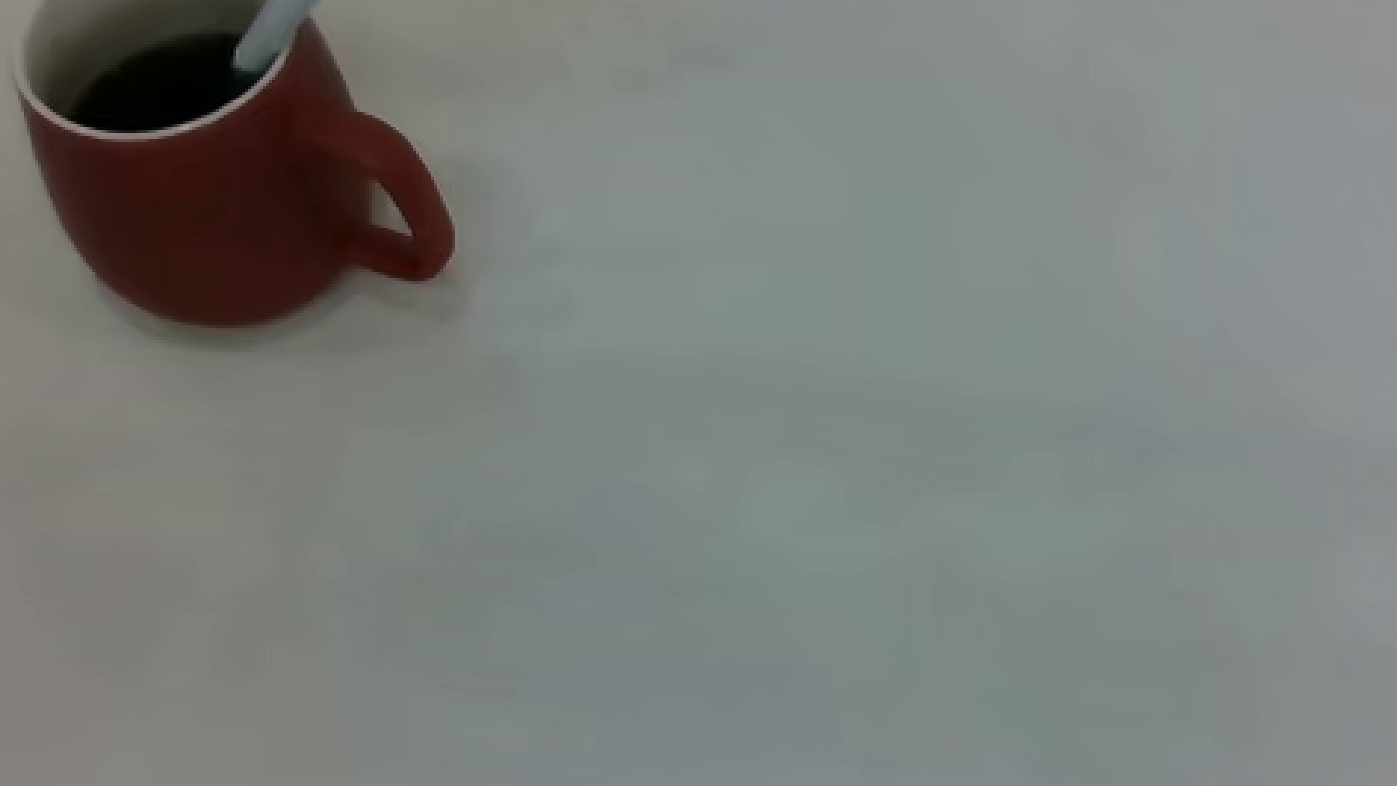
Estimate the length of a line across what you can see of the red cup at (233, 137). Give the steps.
Physical size ≈ 9.6 cm
Endpoints: (82, 257), (332, 59)
Apparent size = √((332 - 82)² + (257 - 59)²) = 319 px
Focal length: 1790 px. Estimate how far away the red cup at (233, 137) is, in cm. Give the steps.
Depth = focal length · physical size / apparent size = 1790 · 9.6 / 319 = 53.9 cm
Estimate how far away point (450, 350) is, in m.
0.563
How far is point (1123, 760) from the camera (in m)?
0.497
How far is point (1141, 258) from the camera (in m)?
0.583
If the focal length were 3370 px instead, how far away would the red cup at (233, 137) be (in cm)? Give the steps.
Depth = focal length · physical size / apparent size = 3370 · 9.6 / 319 = 101.4 cm
